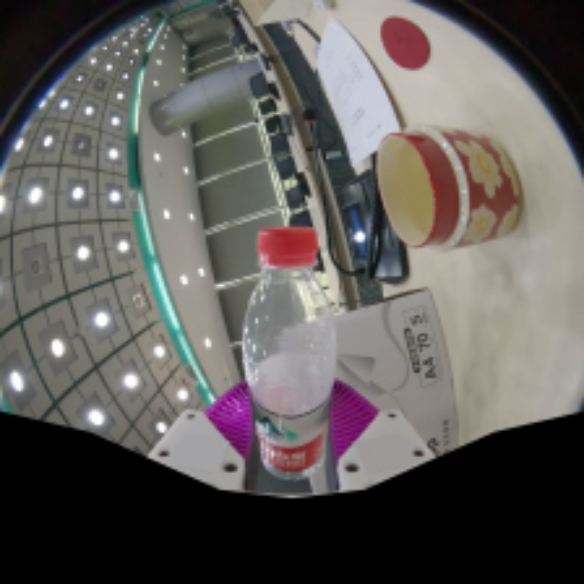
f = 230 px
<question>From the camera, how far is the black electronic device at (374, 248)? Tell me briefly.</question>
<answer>About 378 mm.</answer>
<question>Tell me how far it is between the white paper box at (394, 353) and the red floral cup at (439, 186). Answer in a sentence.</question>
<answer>My estimate is 224 mm.</answer>
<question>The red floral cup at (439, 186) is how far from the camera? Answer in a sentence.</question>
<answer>The camera is 89 mm from the red floral cup at (439, 186).</answer>
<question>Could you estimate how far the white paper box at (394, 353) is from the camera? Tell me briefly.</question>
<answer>Close to 262 mm.</answer>
